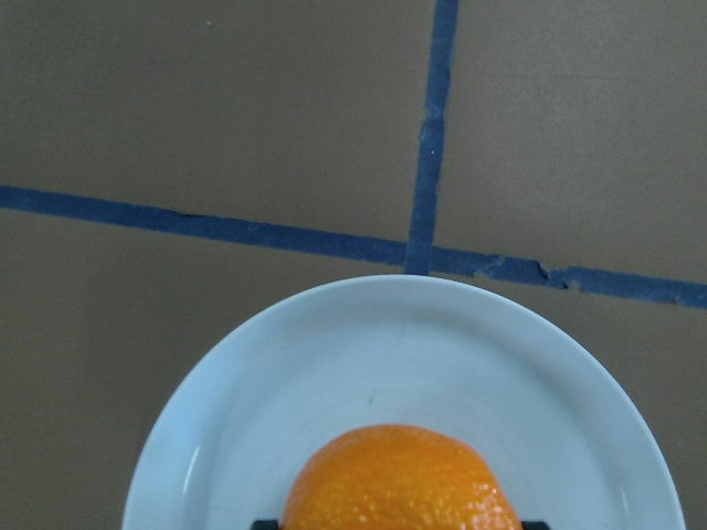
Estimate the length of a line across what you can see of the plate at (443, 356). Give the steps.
Real size ≈ 16.0 cm
Edges: (168, 402), (631, 402)
Apparent size = 631 - 168 = 463 px
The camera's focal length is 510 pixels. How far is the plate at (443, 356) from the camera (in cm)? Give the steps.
Distance from the camera = focal length · real size / apparent size = 510 · 16.0 / 463 = 17.6 cm
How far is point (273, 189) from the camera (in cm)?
21.0
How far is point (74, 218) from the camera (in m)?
0.212
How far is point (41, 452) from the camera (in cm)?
19.7
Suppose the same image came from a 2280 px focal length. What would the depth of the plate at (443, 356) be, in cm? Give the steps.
Distance from the camera = focal length · real size / apparent size = 2280 · 16.0 / 463 = 78.8 cm
